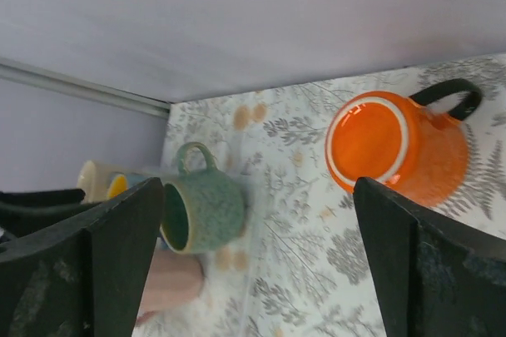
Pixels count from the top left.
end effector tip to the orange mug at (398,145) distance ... 14 centimeters
